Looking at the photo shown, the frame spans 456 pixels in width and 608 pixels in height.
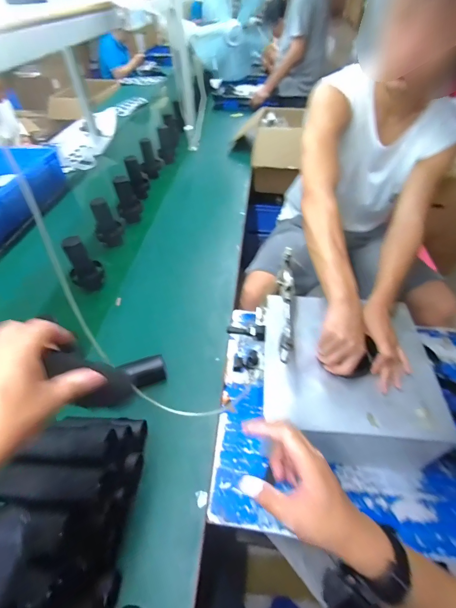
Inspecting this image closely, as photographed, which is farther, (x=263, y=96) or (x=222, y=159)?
(x=263, y=96)

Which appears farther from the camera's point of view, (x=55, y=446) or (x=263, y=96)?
(x=263, y=96)

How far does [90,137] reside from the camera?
1.777 meters

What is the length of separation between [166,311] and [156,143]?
1.020 metres

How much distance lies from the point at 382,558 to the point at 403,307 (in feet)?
1.573

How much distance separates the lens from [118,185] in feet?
3.698

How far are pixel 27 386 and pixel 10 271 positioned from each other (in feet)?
3.154

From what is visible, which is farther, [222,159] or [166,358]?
[222,159]

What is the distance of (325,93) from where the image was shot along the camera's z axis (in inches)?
26.86

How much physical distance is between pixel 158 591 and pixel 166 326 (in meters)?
0.646

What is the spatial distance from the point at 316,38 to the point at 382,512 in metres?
2.455

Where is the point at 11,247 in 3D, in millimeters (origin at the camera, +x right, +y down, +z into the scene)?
(-775, -203, 1097)

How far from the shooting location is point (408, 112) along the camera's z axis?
28.10 inches

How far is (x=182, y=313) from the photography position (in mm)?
1016

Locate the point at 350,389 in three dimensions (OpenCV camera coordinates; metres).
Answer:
(0.217, 0.150, 0.541)

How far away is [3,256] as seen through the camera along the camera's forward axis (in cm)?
107.0

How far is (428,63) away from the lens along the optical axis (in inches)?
23.07

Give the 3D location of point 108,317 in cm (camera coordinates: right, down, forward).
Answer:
(-37.5, 4.2, 96.1)

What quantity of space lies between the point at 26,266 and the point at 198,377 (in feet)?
2.289

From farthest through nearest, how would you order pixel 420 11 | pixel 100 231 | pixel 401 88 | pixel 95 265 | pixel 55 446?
1. pixel 100 231
2. pixel 95 265
3. pixel 401 88
4. pixel 420 11
5. pixel 55 446

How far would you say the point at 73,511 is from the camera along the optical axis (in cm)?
42.5

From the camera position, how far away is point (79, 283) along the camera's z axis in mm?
922

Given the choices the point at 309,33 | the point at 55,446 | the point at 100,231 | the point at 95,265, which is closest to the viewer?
the point at 55,446
